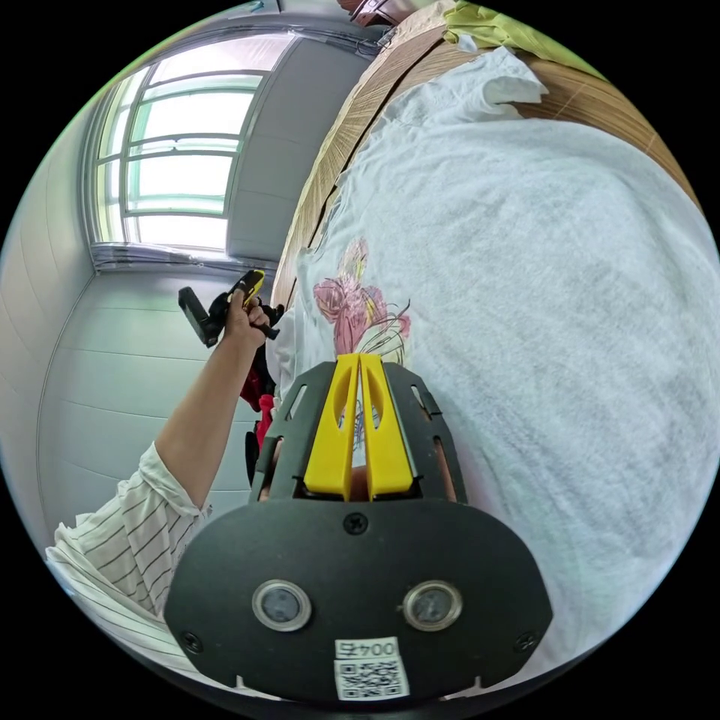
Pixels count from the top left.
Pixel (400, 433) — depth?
It's about 7.6 centimeters away.
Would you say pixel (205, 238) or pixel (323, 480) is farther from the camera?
Pixel (205, 238) is the more distant one.
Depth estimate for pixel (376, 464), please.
6.5 centimeters, roughly.
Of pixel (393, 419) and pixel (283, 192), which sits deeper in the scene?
I think pixel (283, 192).
